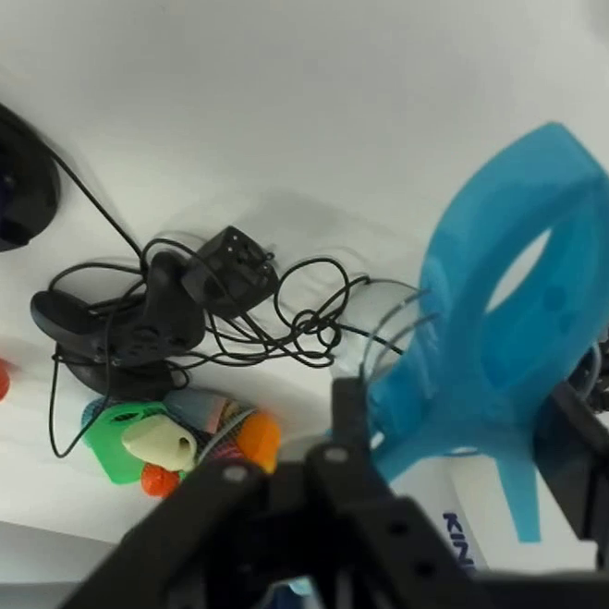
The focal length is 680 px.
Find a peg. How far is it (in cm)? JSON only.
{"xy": [493, 356], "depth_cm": 15.4}
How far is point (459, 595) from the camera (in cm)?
8.2
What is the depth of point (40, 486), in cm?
104.1
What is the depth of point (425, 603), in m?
0.081
